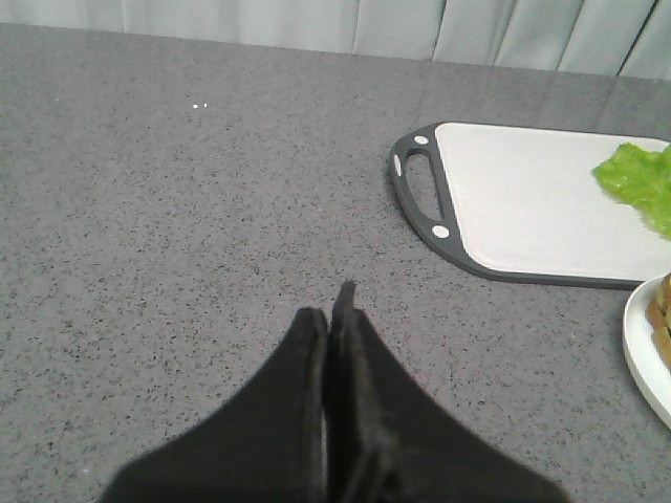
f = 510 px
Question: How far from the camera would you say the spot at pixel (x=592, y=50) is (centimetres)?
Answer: The z-distance from the camera to the spot at pixel (x=592, y=50) is 74.0 centimetres.

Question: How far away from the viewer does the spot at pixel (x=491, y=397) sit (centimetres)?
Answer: From where the picture was taken, the spot at pixel (x=491, y=397) is about 35.0 centimetres away.

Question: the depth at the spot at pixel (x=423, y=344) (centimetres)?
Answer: Measured from the camera, the spot at pixel (x=423, y=344) is 37.7 centimetres away.

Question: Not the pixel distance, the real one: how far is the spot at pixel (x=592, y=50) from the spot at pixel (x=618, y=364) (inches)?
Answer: distance from the spot at pixel (x=592, y=50) to the spot at pixel (x=618, y=364) is roughly 20.8 inches

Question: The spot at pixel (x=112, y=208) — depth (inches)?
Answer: The range from the camera to the spot at pixel (x=112, y=208) is 17.8 inches.

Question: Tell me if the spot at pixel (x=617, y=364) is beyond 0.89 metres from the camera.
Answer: No

